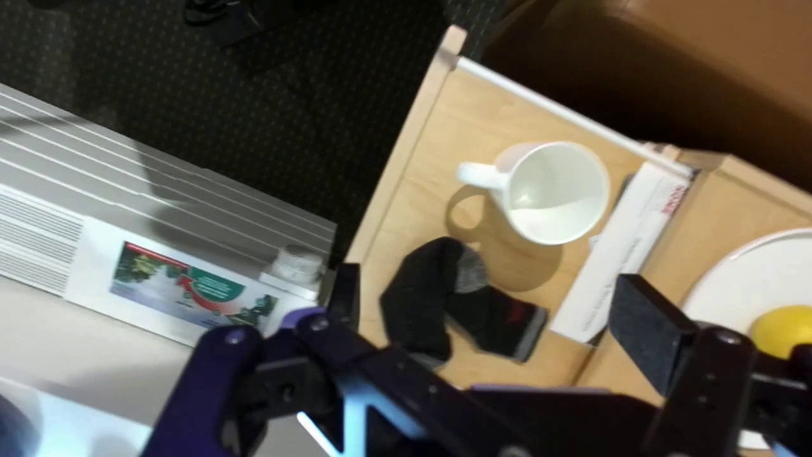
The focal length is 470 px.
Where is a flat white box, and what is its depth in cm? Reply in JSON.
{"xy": [621, 254], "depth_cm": 50.8}
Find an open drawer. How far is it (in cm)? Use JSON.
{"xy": [437, 127], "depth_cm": 48.2}
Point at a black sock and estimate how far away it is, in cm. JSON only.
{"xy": [419, 299], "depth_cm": 49.4}
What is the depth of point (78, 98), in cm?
113.2
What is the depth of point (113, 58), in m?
1.116
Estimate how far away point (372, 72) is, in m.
1.147
